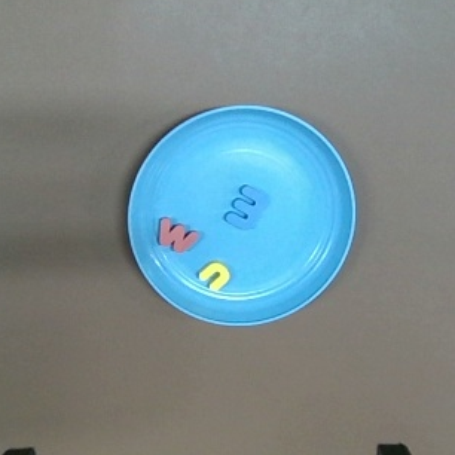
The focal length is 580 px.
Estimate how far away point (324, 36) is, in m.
0.478
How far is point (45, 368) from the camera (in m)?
0.546
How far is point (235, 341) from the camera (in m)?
0.558
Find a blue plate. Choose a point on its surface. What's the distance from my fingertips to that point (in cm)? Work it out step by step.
Where the fingertips would meet: pixel (209, 454), depth ≈ 16.4 cm
Blue plate: pixel (295, 168), depth ≈ 50.4 cm
Ahead = object depth - fingertip depth = 50.4 - 16.4 = 34.0 cm
Right of the fingertips ≈ 5.3 cm
Down from the fingertips ≈ -12.6 cm
Total distance = √(ahead² + right² + down²) = √(34.0² + 5.3² + (-12.6)²) = 36.6 cm
